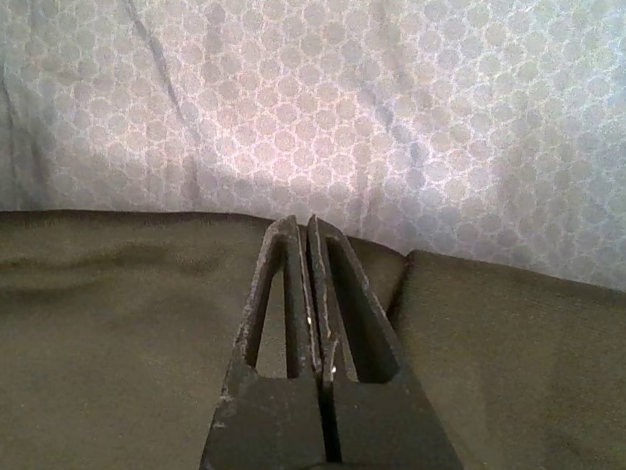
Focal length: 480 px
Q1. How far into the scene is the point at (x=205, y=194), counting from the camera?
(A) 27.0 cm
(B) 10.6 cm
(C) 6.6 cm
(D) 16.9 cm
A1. (D)

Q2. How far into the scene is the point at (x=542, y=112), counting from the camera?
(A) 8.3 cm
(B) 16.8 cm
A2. (B)

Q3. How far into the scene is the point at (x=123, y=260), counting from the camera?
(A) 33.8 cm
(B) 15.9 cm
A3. (B)

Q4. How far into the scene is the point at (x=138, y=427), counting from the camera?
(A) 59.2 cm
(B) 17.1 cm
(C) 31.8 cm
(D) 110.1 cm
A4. (B)

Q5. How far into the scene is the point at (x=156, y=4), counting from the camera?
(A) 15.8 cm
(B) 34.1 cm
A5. (A)

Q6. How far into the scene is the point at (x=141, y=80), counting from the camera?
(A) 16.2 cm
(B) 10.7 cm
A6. (A)

